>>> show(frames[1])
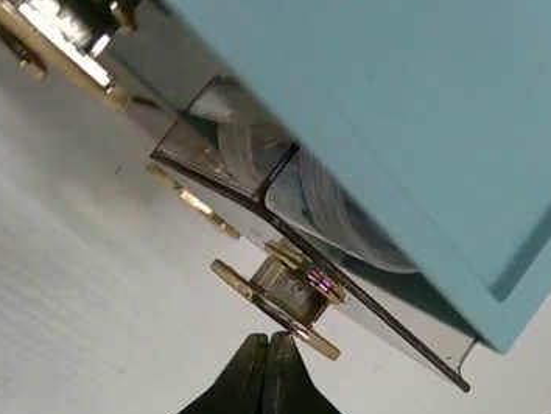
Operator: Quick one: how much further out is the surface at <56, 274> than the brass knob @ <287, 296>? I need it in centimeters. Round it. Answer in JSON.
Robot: {"answer_cm": 8}
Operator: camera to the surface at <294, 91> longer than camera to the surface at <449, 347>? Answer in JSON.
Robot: {"answer": false}
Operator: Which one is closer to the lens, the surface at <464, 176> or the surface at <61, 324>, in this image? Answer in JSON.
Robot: {"answer": "surface at <464, 176>"}
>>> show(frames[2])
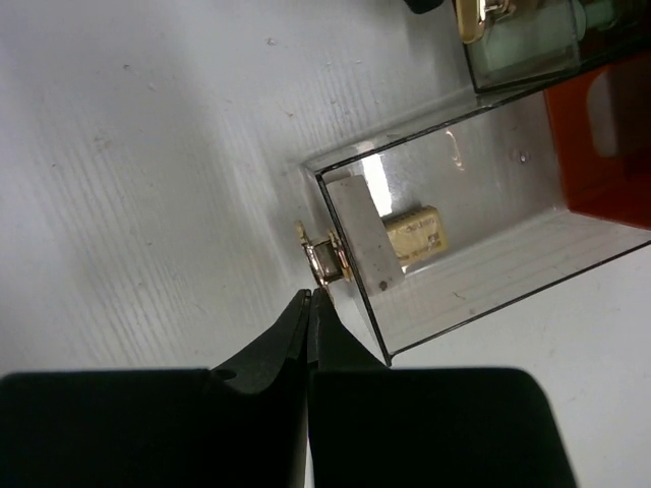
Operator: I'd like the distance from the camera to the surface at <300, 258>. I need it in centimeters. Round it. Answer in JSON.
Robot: {"answer_cm": 21}
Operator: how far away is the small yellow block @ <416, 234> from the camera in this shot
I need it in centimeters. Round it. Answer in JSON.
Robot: {"answer_cm": 19}
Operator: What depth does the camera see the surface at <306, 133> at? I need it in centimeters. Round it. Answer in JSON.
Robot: {"answer_cm": 19}
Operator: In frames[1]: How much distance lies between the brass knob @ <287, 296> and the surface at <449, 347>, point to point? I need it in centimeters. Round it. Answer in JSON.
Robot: {"answer_cm": 5}
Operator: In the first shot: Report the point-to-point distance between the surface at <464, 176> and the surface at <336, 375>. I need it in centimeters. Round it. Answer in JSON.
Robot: {"answer_cm": 22}
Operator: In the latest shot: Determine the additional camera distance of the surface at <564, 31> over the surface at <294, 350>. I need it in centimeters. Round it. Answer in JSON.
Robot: {"answer_cm": 8}
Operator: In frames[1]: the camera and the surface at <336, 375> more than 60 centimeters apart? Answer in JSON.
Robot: {"answer": false}
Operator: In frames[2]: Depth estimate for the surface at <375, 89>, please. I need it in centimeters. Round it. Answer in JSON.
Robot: {"answer_cm": 19}
